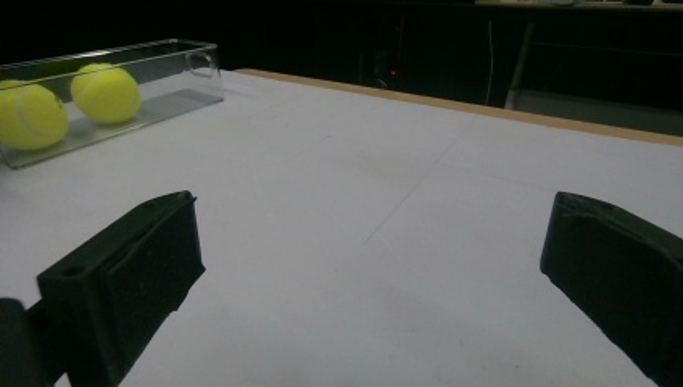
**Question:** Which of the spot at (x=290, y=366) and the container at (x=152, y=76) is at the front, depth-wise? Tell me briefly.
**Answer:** Should be the spot at (x=290, y=366).

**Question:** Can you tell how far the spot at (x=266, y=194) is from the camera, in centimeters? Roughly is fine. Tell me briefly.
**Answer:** Close to 28 centimetres.

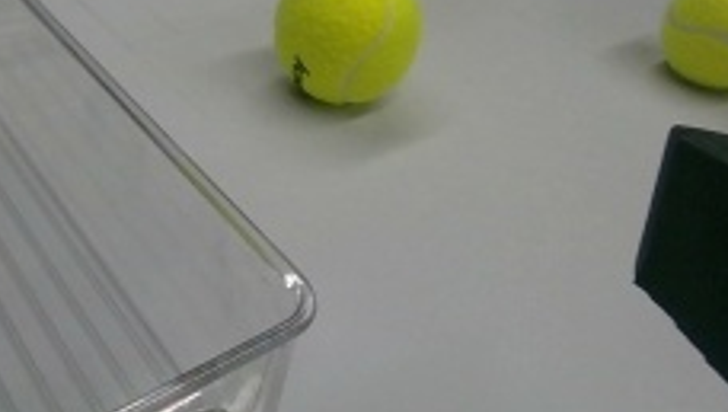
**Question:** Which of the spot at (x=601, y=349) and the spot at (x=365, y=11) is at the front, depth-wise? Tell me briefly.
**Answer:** Should be the spot at (x=601, y=349).

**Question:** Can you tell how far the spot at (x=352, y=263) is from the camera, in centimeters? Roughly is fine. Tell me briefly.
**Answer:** Close to 25 centimetres.

